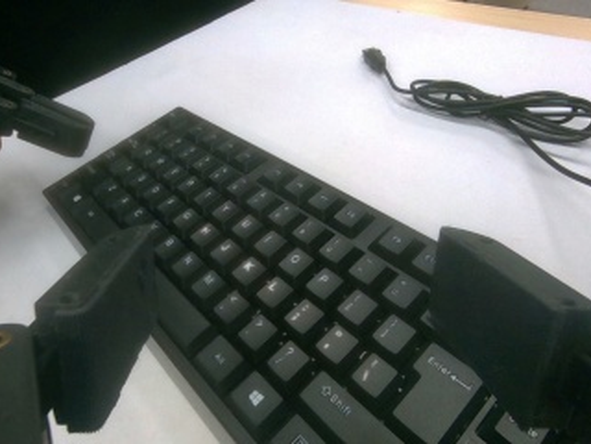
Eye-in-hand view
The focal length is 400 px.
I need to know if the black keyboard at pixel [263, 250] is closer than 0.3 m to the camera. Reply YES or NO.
YES
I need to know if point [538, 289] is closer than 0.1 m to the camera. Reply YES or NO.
YES
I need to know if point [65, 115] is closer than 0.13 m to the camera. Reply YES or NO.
NO
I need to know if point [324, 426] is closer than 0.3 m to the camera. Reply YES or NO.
YES
